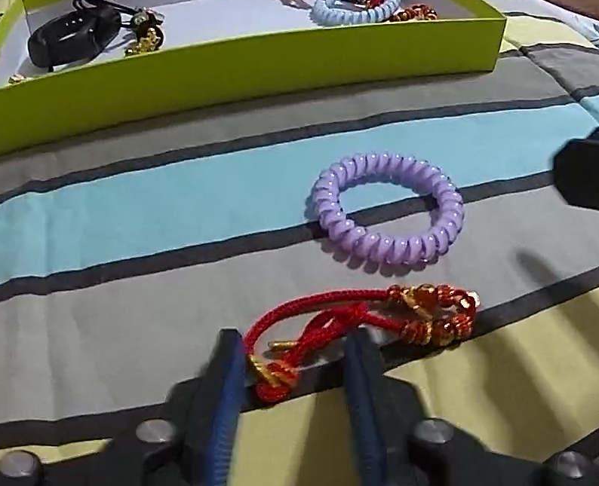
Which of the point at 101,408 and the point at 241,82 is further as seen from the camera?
the point at 241,82

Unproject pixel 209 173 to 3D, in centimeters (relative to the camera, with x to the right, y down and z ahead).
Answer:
(-3.4, -2.6, 17.4)

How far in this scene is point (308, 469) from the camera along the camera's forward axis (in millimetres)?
107

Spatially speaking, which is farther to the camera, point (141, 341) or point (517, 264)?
point (517, 264)

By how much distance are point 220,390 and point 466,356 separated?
0.243ft

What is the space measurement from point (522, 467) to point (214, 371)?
0.068m

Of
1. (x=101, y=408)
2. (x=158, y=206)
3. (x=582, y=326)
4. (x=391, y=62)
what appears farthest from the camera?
(x=391, y=62)

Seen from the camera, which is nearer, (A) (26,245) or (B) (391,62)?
(A) (26,245)

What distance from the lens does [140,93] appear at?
18.2cm

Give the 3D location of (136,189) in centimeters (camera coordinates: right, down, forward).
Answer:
(-6.2, -2.0, 16.7)

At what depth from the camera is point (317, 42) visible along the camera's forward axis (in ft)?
0.626

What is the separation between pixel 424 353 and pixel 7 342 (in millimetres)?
128

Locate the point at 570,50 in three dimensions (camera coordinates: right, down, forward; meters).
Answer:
(0.186, -0.129, 0.258)

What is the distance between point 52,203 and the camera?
162 mm

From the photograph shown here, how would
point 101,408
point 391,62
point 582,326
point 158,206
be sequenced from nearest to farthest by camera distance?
point 101,408, point 582,326, point 158,206, point 391,62

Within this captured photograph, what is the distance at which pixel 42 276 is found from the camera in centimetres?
14.0

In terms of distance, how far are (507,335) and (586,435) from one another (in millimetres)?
42

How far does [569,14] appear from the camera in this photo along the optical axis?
42.9 cm

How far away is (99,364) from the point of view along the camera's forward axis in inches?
4.82

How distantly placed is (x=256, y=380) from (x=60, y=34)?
0.227 metres

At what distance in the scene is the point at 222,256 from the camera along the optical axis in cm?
14.9

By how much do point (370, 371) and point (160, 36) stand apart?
0.697 ft

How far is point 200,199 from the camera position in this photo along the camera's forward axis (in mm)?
165
